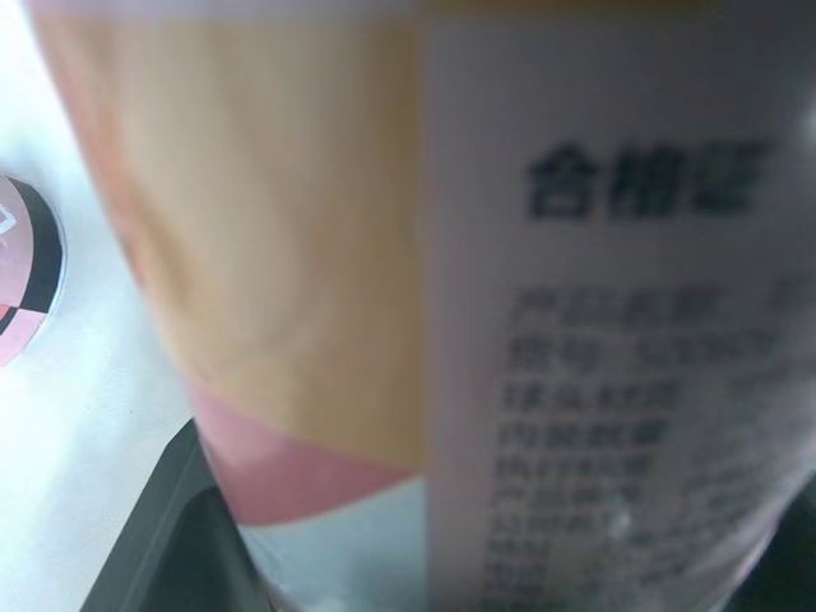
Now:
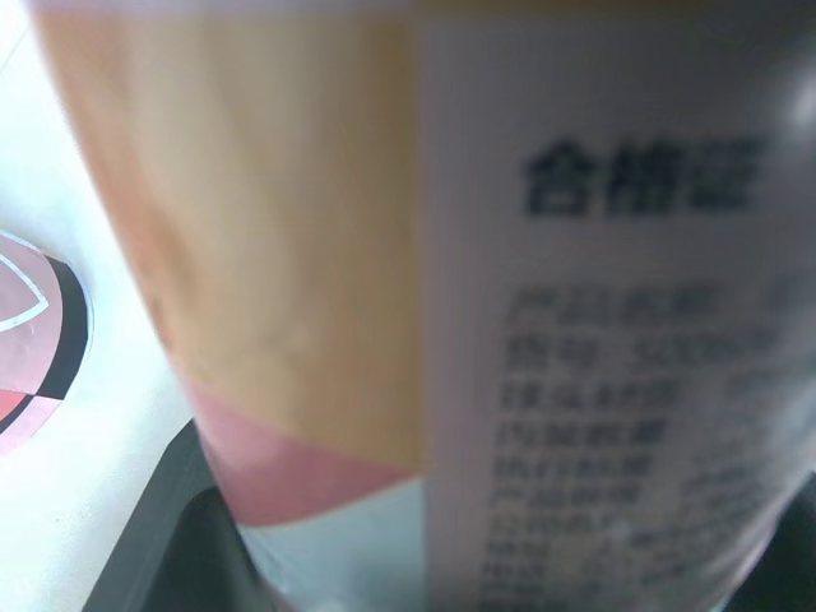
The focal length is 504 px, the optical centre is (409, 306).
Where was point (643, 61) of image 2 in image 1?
moved
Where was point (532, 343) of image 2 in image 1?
moved
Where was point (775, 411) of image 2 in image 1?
moved
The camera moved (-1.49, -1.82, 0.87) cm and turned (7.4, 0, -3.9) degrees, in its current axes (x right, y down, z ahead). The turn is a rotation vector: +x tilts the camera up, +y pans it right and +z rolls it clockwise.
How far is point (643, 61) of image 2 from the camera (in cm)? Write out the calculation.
In image 1: it moved, so can't triangulate
Depth by eye ≈ 4.0 cm
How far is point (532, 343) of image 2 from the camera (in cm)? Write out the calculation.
In image 1: it moved, so can't triangulate
Depth by eye ≈ 4.8 cm
